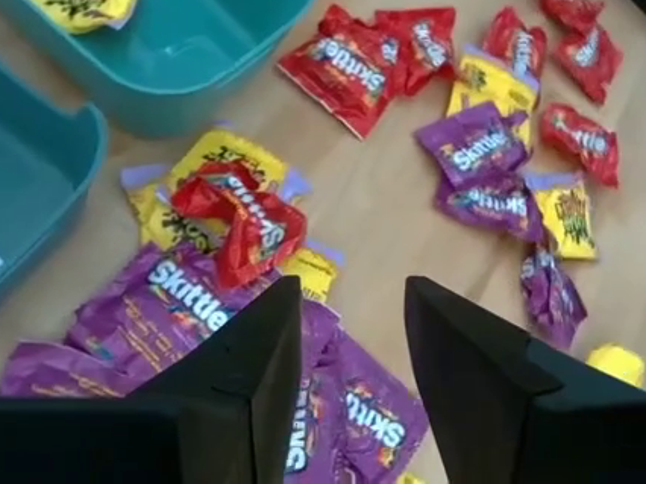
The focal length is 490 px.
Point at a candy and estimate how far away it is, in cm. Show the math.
Location: (572, 132)
Edge pixels: (544, 111), (617, 165)
Size in pixels = sqrt((617 - 544)**2 + (165 - 111)**2) = 91 px
Actual size ~ 8.0 cm
Distance from the camera = focal length * actual size / size in pixels = 490 * 8.0 / 91 = 43.1 cm
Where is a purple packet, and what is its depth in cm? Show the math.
Location: (555, 307)
Edge pixels: (527, 258), (573, 337)
Size in pixels = sqrt((573 - 527)**2 + (337 - 258)**2) = 91 px
Actual size ~ 6.4 cm
Distance from the camera = focal length * actual size / size in pixels = 490 * 6.4 / 91 = 34.5 cm
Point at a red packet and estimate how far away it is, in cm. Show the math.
Location: (219, 194)
Edge pixels: (210, 162), (272, 268)
Size in pixels = sqrt((272 - 210)**2 + (268 - 162)**2) = 123 px
Actual size ~ 7.1 cm
Distance from the camera = focal length * actual size / size in pixels = 490 * 7.1 / 123 = 28.3 cm
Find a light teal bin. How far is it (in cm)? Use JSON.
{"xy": [158, 72], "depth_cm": 31.8}
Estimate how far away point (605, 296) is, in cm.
39.3
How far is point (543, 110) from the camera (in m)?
0.44
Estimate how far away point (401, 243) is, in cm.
34.4
